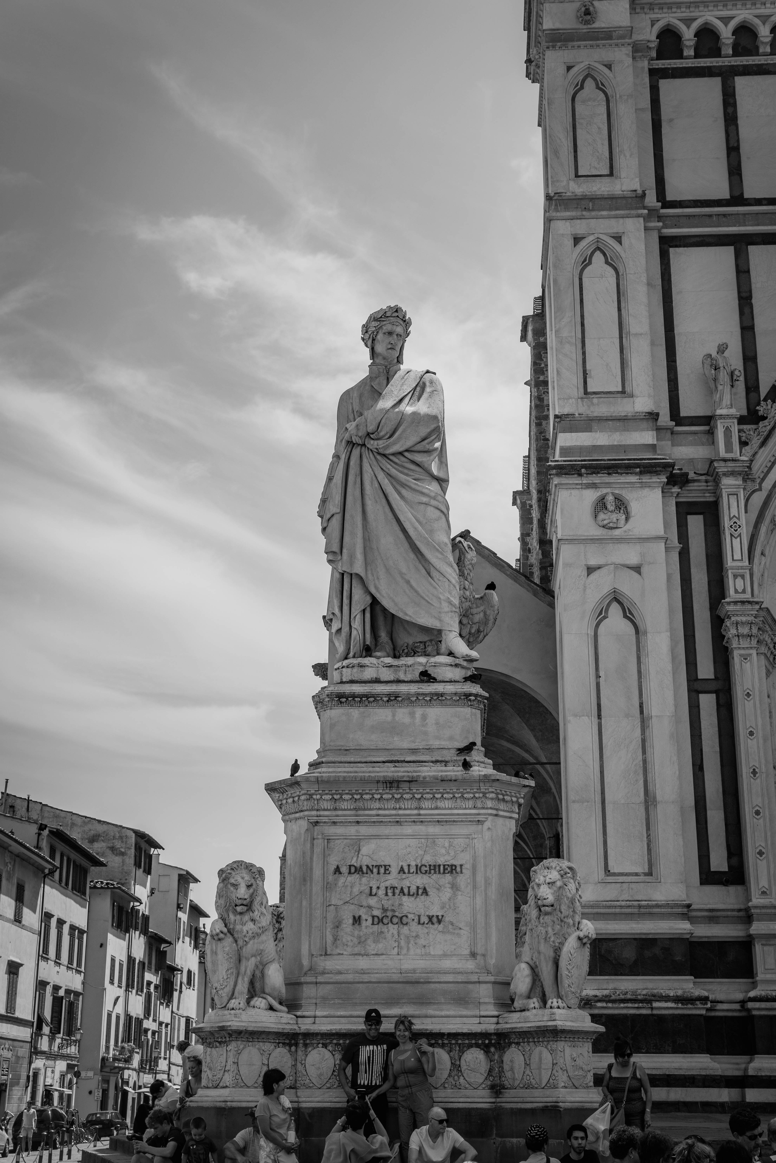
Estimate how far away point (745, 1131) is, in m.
6.801
